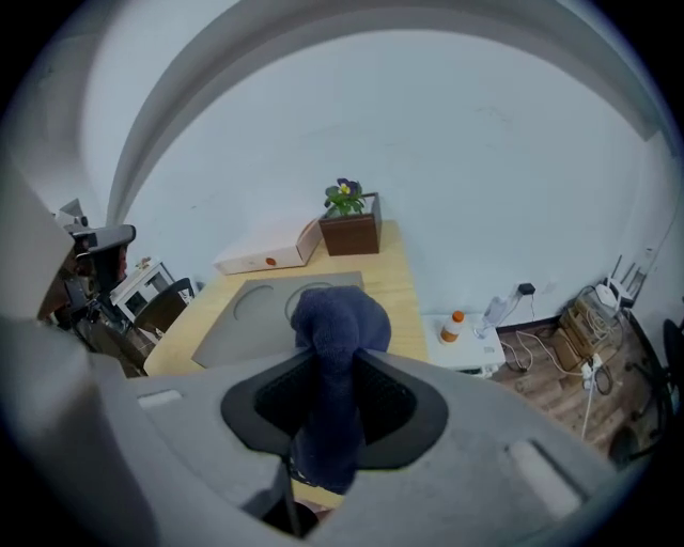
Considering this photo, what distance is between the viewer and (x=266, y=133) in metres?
0.405

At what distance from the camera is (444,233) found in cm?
49.3

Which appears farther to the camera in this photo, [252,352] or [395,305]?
[395,305]

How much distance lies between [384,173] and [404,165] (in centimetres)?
6.5

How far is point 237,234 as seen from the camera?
26.73 inches

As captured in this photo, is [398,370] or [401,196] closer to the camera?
[398,370]

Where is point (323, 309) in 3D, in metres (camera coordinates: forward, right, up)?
(0.102, -0.010, -0.025)

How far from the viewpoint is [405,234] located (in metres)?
0.529

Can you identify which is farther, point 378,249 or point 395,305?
point 378,249

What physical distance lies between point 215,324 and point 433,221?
2.079ft

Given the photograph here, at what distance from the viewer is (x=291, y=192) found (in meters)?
0.522

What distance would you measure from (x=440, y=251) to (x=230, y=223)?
895 millimetres

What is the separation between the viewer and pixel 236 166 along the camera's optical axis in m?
0.487

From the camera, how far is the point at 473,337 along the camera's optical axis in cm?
56.1

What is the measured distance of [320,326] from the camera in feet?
0.327

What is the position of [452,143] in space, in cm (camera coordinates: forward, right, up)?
(33.0, 32.2, 35.9)

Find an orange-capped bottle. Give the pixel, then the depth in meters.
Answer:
(456,324), 0.490 meters

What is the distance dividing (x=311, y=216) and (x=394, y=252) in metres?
0.310
